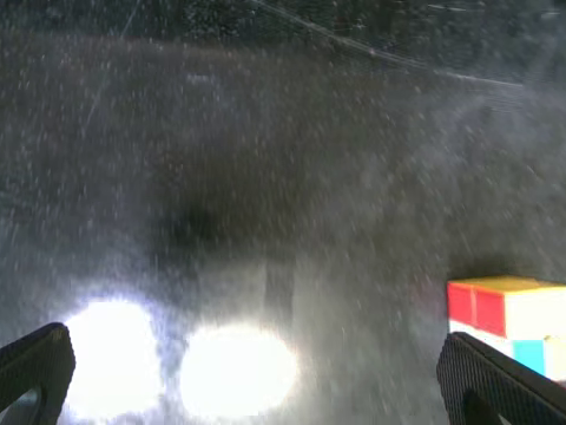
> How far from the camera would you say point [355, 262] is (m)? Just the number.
0.256
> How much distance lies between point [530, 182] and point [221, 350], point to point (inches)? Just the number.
9.8
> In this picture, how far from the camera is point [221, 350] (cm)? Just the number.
23.2
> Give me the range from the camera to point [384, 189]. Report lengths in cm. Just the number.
26.4
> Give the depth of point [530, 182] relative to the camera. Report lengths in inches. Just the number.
11.5
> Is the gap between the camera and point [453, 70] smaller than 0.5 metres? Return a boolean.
true
